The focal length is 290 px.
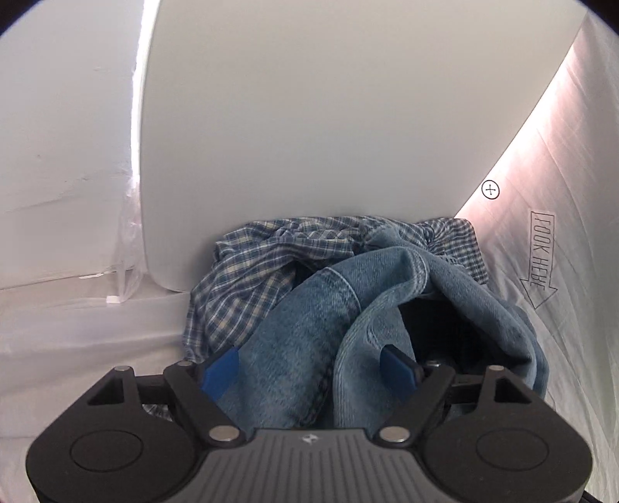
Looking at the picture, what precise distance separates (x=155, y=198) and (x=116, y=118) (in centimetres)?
7.2

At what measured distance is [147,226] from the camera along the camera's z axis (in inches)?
8.00

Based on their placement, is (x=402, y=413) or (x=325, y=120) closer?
(x=402, y=413)

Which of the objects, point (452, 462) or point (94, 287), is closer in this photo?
point (452, 462)

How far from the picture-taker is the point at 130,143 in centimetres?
16.7

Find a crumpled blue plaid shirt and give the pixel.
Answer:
(252, 271)

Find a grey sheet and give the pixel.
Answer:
[561, 271]

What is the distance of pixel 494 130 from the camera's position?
0.254 meters

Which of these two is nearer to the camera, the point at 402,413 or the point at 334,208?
the point at 402,413

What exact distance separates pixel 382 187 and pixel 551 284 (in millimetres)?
272

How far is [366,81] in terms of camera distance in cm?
17.0

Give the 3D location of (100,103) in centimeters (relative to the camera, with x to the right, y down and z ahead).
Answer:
(-14.5, -12.4, 13.2)

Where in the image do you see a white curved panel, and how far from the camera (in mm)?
(310,116), 182 mm

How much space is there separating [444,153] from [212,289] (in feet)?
0.861

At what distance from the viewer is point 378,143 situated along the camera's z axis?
0.223 m

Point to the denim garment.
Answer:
(310, 329)

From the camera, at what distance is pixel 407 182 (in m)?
0.278

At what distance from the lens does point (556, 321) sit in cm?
28.7

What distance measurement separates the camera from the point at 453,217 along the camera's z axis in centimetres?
35.1

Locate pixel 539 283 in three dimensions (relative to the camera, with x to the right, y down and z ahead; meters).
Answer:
(0.314, 0.002, 0.305)

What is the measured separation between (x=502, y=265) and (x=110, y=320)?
0.468 m
